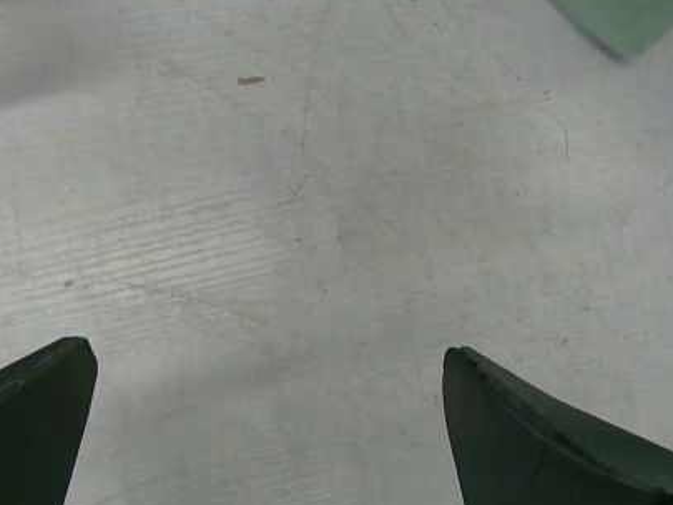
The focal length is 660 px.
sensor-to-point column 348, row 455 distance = 11.5 inches.
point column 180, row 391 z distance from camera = 11.1 inches.
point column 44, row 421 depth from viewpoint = 4.6 inches.
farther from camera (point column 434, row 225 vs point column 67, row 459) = Point column 434, row 225.
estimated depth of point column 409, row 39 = 12.7 inches.
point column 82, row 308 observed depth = 10.9 inches.
